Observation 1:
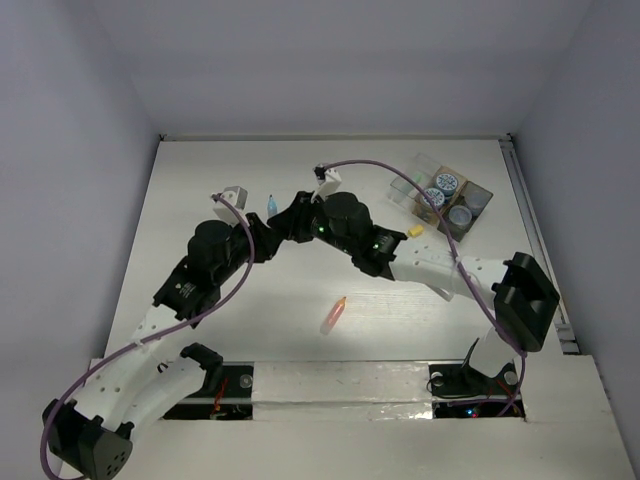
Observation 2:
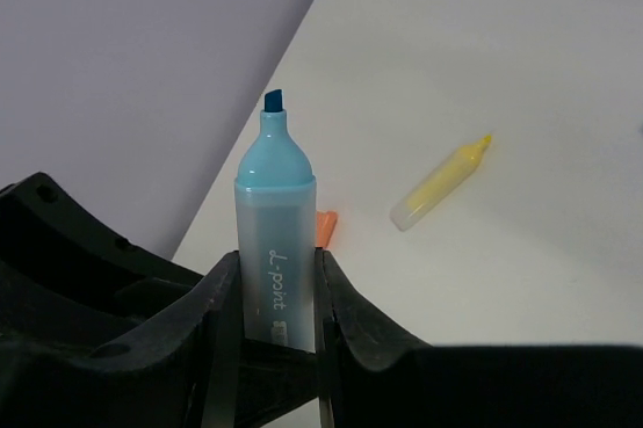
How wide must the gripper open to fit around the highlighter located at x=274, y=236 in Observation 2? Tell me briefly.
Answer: To fit around the highlighter located at x=274, y=236 in Observation 2, the fingers should spread 0.9 in.
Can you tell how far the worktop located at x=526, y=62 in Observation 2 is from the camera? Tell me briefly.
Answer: In camera coordinates, the worktop located at x=526, y=62 in Observation 2 has a depth of 14.5 in.
